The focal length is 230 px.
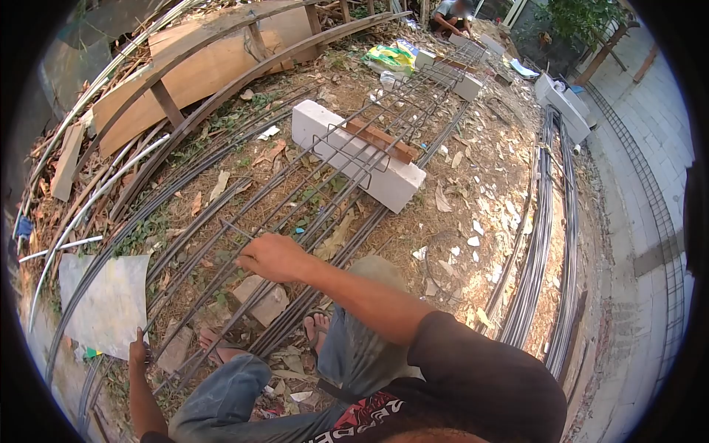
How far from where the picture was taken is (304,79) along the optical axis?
1.161m

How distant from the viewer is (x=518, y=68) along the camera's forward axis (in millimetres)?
2505

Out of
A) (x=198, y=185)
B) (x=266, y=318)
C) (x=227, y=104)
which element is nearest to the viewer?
(x=266, y=318)

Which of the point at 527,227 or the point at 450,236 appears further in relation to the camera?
the point at 527,227

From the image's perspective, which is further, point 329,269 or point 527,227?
point 527,227

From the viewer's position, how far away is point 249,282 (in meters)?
0.659

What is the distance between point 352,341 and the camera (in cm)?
41.5

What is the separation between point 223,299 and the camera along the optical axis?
24.17 inches

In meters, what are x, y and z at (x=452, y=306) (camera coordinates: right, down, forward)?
(0.421, 0.375, 0.848)

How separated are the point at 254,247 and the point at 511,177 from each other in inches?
62.18

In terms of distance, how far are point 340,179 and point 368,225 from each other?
0.762ft

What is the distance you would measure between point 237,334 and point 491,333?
3.484 ft

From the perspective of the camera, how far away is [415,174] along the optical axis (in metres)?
0.791

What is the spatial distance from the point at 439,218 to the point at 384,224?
28.5 cm

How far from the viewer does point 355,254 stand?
2.783 feet

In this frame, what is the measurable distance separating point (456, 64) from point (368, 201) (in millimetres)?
1351

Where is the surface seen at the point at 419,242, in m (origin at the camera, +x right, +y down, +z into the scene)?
(0.275, 0.102, 0.921)

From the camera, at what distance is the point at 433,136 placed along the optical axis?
1227mm

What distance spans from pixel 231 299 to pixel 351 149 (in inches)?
26.06

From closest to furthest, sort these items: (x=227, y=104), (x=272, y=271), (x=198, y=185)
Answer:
(x=272, y=271), (x=198, y=185), (x=227, y=104)

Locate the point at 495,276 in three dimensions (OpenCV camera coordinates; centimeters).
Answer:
(70.6, 29.2, 94.8)

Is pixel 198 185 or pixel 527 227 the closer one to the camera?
pixel 198 185

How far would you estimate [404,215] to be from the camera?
3.135ft
